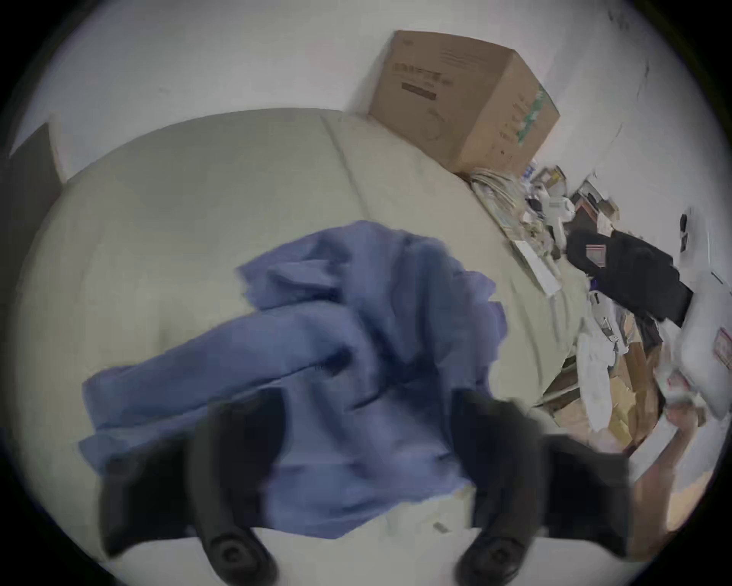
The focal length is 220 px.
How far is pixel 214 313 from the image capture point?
185 mm

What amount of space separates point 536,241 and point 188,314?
0.74m

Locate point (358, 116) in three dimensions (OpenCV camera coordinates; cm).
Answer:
(-3.4, -77.8, 74.7)

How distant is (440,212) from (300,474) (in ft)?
1.54

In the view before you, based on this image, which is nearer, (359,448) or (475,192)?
(359,448)

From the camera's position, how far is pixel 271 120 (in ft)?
1.67

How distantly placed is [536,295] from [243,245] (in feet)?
1.76

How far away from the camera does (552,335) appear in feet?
1.06

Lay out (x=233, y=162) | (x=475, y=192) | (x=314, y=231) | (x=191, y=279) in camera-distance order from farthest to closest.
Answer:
(x=475, y=192)
(x=233, y=162)
(x=314, y=231)
(x=191, y=279)

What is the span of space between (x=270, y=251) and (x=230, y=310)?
0.09 metres

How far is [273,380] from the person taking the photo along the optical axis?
0.16m

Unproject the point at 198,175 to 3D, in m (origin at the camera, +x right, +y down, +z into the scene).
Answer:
(-0.314, -0.222, 0.286)

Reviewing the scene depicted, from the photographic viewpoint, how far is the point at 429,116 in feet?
1.93

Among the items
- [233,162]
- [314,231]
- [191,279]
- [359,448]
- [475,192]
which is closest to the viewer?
[359,448]

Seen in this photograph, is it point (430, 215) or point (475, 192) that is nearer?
point (430, 215)

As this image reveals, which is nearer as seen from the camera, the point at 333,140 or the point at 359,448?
the point at 359,448

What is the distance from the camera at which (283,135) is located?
1.462 ft

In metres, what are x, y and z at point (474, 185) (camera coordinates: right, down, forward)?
(0.334, -0.334, 0.562)

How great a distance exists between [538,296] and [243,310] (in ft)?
1.73

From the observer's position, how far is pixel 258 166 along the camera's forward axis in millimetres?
336

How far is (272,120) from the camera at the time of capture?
513mm

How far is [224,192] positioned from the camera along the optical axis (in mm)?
276

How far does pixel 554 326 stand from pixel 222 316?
55.9 centimetres
